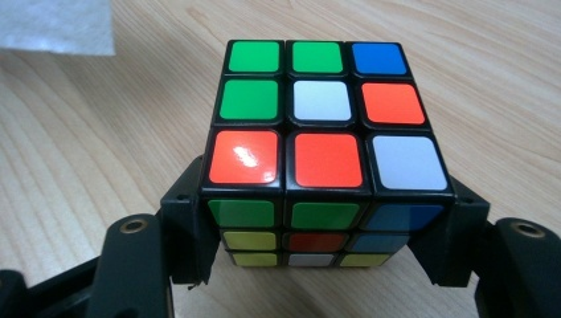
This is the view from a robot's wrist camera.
Query: How far is the scrambled colour cube seen at (324, 153) from where the picture was taken?
A) 6 cm
B) 3 cm
C) 2 cm
D) 12 cm
Result: A)
Query: How do the spot at pixel (334, 17) and the spot at pixel (155, 85) compare, which is closer to the camera?
A) the spot at pixel (334, 17)
B) the spot at pixel (155, 85)
Result: B)
Query: For this photo, is the spot at pixel (17, 251) or the spot at pixel (215, 81) closer to the camera?
A) the spot at pixel (215, 81)
B) the spot at pixel (17, 251)
Result: B)
Query: Looking at this photo, is the spot at pixel (356, 288) or the spot at pixel (394, 162) farther from where the picture was taken?
A) the spot at pixel (356, 288)
B) the spot at pixel (394, 162)
Result: A)
Query: distance camera the spot at pixel (150, 139)
A) 9 cm
B) 14 cm
Result: B)
